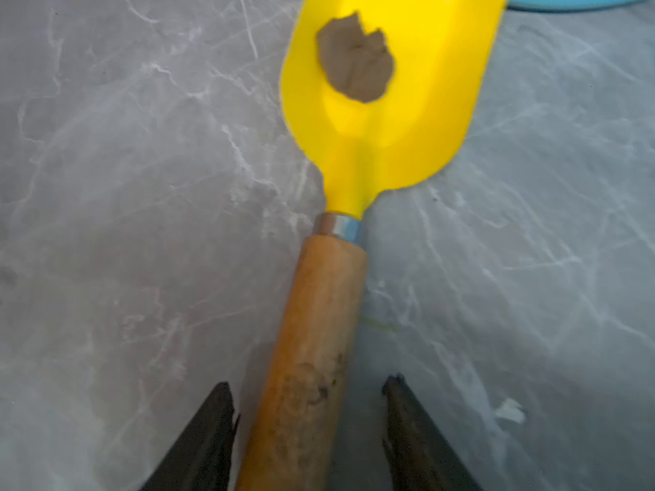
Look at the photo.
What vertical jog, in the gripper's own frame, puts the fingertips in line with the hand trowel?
I'd say 70 millimetres up.

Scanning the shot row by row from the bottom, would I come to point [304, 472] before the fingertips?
Yes.

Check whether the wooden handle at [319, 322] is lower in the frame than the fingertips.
No.

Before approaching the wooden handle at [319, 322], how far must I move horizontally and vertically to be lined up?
2 millimetres to the right and 20 millimetres up in the end effector's frame.

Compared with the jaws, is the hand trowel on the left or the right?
My answer: right.

